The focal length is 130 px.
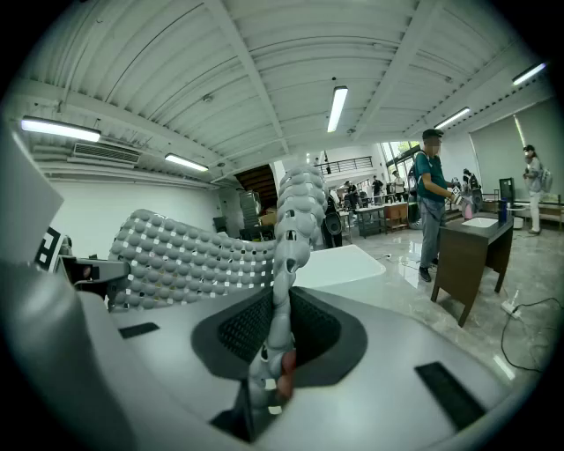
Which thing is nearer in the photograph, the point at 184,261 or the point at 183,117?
the point at 184,261

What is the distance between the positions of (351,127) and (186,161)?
12.815 feet

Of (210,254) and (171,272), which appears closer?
(171,272)

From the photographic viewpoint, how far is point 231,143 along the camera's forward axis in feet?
8.740

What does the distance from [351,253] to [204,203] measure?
485.6cm

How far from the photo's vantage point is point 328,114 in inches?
86.44

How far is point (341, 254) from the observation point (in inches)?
51.19

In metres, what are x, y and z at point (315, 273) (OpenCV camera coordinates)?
(0.258, 0.405, 1.011)

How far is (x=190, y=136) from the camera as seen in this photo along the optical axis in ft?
6.543

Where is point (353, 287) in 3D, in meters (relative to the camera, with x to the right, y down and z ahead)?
(0.485, 0.441, 0.793)

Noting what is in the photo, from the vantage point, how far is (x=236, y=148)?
2.965 m

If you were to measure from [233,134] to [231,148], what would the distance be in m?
0.585

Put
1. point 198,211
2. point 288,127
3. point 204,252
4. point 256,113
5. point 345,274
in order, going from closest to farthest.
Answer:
point 204,252 → point 345,274 → point 256,113 → point 288,127 → point 198,211

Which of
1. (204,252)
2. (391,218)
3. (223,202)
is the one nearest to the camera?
(204,252)

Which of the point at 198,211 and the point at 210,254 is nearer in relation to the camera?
the point at 210,254

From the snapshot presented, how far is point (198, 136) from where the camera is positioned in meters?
2.064

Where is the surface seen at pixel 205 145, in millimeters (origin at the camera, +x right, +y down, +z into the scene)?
(-1700, -1709, 2458)

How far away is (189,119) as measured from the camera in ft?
5.121

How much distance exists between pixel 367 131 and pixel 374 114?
126.5 centimetres

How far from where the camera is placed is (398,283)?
1295mm

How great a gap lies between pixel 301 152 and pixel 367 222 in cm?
275.0

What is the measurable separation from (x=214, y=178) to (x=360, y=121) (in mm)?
4557

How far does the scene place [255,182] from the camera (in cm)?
474.4
